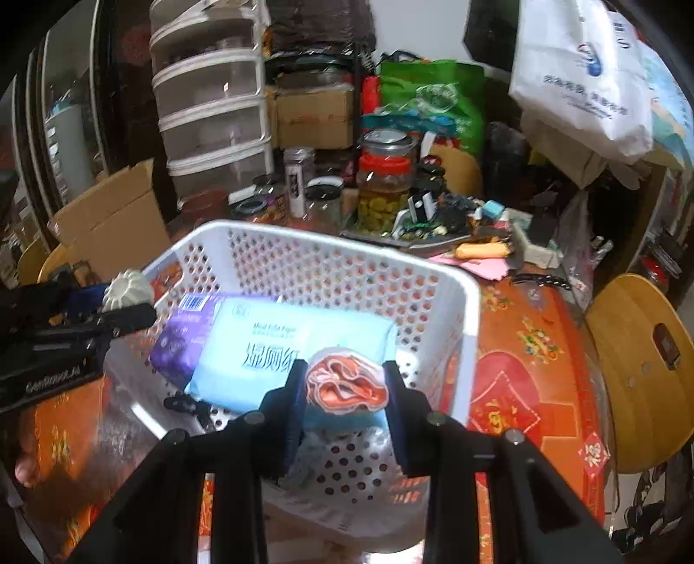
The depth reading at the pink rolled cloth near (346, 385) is 108 millimeters.
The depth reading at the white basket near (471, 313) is 175 millimeters.
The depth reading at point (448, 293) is 215 millimeters.
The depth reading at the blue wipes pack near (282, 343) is 188 millimeters.
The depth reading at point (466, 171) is 678 millimeters.
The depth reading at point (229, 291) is 338 millimeters.
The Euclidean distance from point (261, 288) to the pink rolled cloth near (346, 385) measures 247 millimeters.
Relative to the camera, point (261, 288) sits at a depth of 326 millimeters.
